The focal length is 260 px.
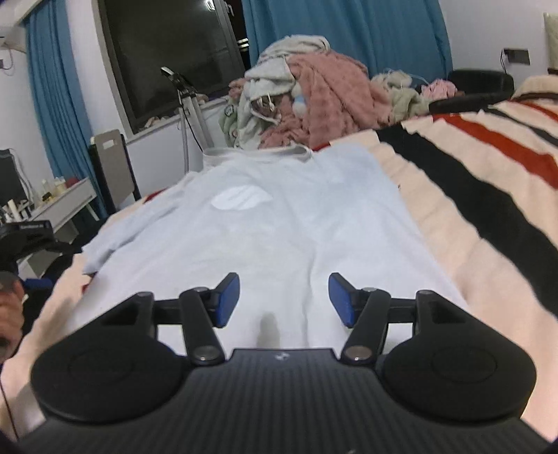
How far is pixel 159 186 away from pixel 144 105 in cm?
61.6

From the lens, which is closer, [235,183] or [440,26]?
[235,183]

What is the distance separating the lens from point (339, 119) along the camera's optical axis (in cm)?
98.5

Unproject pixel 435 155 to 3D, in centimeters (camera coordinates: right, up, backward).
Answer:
(29.2, 11.9, -42.9)

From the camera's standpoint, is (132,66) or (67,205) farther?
(132,66)

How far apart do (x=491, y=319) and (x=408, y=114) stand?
3.870 ft

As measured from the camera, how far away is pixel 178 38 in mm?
1385

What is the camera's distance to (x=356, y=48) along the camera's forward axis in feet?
4.539

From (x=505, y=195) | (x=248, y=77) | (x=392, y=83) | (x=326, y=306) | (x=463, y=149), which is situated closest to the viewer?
(x=326, y=306)

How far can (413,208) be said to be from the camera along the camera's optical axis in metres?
0.323

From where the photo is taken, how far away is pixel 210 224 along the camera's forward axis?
0.384 meters

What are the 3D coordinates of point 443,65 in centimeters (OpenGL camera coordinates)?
(121.1, 115.9, -144.3)

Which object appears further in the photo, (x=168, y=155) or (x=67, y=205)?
(x=168, y=155)

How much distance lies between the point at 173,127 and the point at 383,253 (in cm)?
166.5

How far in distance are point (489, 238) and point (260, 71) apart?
1.176 m

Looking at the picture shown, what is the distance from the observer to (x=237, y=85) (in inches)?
47.44

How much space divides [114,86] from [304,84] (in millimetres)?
1435

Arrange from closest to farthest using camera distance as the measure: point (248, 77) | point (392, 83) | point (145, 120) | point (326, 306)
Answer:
point (326, 306), point (248, 77), point (392, 83), point (145, 120)

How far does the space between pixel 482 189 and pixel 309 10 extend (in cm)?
158.4

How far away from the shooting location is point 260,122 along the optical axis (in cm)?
115.4

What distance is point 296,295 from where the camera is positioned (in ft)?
0.757

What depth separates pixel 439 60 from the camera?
4.665 feet

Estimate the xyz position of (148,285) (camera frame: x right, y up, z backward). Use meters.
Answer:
(-0.177, -0.089, -0.296)
